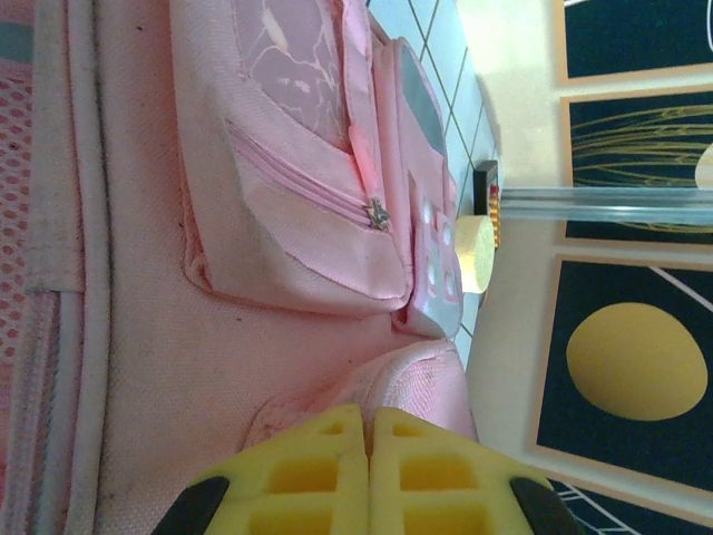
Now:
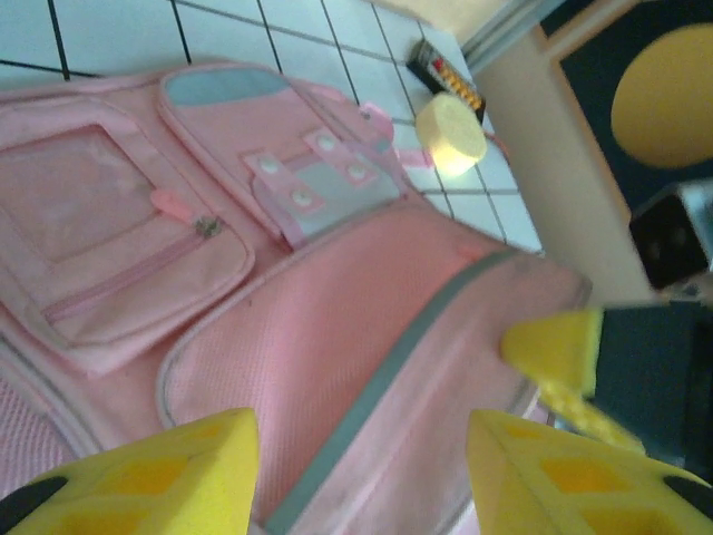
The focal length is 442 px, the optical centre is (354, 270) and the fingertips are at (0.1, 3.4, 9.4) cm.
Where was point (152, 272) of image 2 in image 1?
[324, 206]
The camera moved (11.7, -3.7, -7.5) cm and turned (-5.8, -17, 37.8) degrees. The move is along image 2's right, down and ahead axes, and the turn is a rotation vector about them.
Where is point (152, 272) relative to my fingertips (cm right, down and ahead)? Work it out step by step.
Match in image 1: (324, 206)
Lens distortion: small
With the camera's turn undone = (324, 206) rotated by (5.8, 17, -37.8) degrees = (399, 152)
Parallax in x = 399 - 152 = 247 px
Pixels from centre = 399 - 354 = 45 px
Depth = (focal length * move right - pixels from centre * move ahead) / parallax = (442 * 11.7 - 45 * (-7.5)) / 247 = (5171.4 - (-337.5)) / 247 = 5508.9 / 247 = 22.3 cm
Right of the camera = (x - centre x) * depth / focal length = (152 - 354) * 22.3 / 442 = -10.2 cm
Down from the camera = (y - centre y) * depth / focal length = (272 - 270) * 22.3 / 442 = 0.1 cm
From the fingertips = (right, down, depth) - fingertips = (-10.2, 0.1, 22.3) - (0.1, 3.4, 9.4) = (-10.3, -3.3, 12.9) cm
Would closing now pinch that exact spot? no
